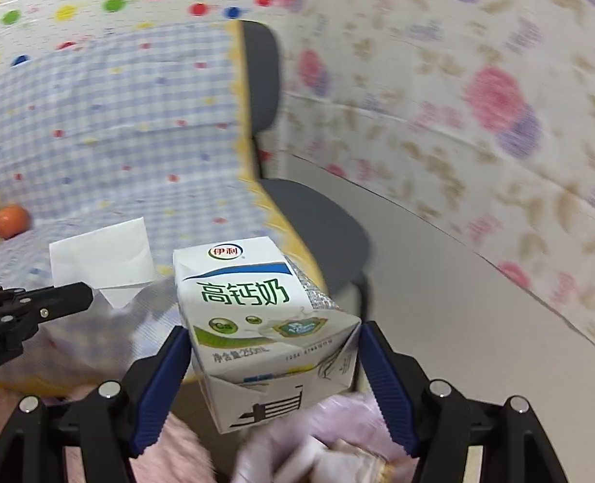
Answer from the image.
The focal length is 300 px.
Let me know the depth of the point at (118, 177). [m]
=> Its depth is about 0.501 m.
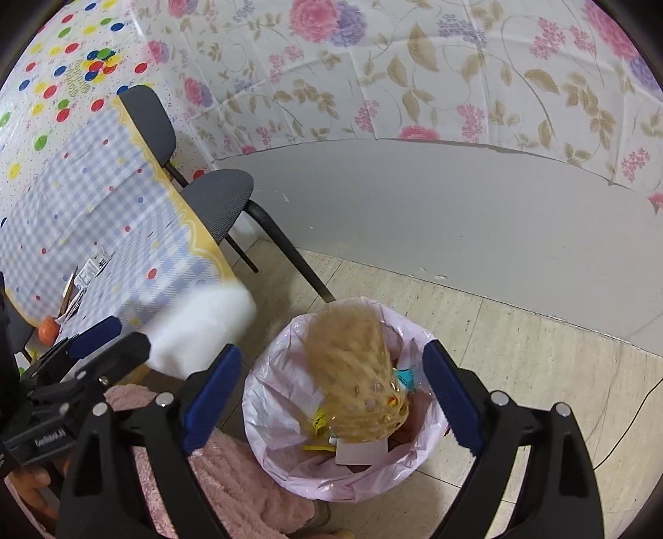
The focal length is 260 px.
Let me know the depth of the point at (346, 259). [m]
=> Its depth is about 0.838 m.
